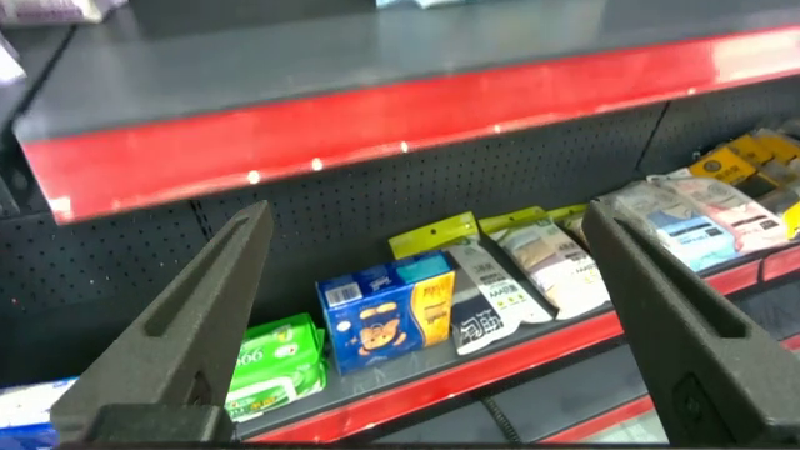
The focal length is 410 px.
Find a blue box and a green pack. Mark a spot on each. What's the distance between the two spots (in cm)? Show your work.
Blue box: pixel (388, 301), depth ≈ 47.9 cm
Green pack: pixel (281, 370), depth ≈ 46.0 cm
Offset in the image plane ≈ 14.2 cm
Depth offset = 47.9 - 46.0 = 1.9 cm
Distance = sqrt(offset in the image plane^2 + depth offset^2) = sqrt(14.2^2 + 1.9^2) = 14.3 cm
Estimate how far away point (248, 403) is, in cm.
46.7
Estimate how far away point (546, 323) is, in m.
0.60
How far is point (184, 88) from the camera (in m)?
0.23
